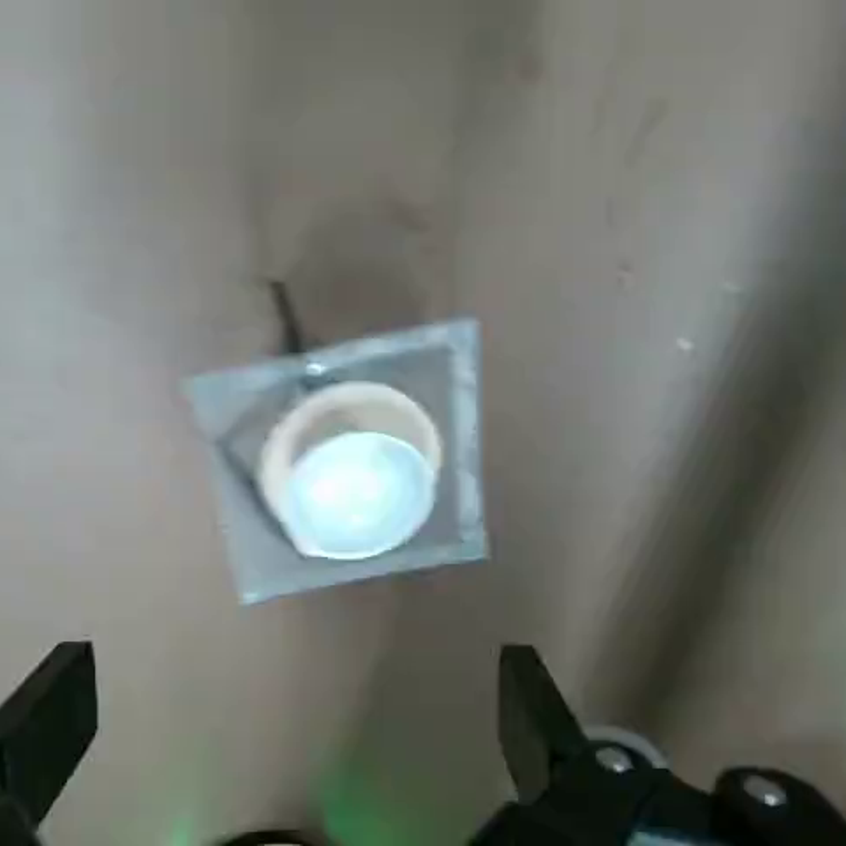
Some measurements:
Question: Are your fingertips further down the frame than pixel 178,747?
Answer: No.

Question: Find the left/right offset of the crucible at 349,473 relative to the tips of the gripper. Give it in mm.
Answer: Maybe 11 mm right.

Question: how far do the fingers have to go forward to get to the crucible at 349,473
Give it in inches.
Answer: 6 in forward.

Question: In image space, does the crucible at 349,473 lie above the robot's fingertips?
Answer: Yes.

